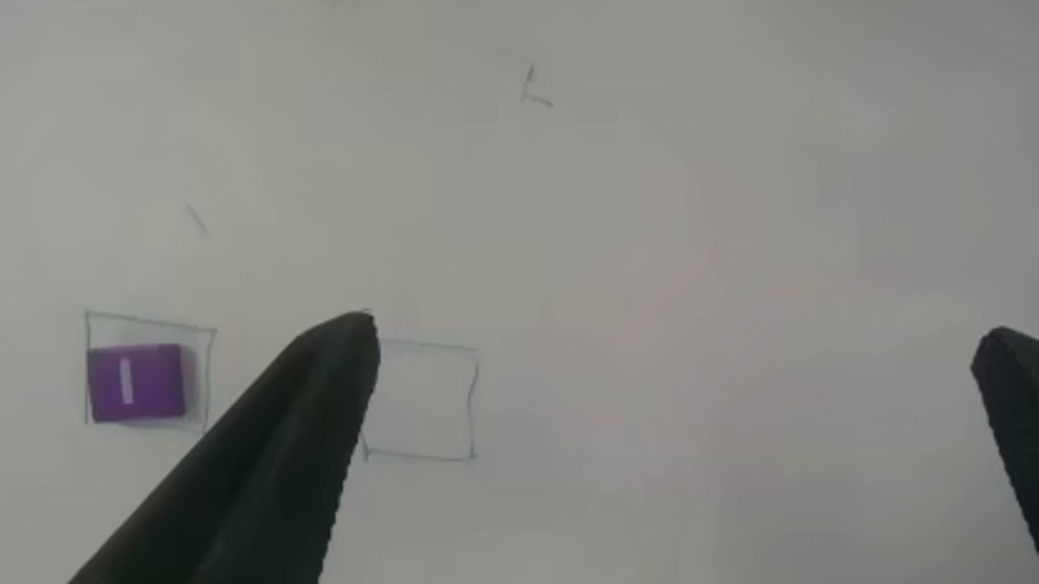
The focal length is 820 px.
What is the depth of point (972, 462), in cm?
35.5
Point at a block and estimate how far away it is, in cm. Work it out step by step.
Location: (136, 372)
Opposite edges: (88, 385), (183, 380)
Apparent span = √((183 - 88)² + (385 - 380)²) = 95 px
Physical span ≈ 3.5 cm
Depth = focal length × physical span / apparent span = 820 × 3.5 / 95 = 30.2 cm
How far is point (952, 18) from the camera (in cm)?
34.6
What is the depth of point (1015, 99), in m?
0.348
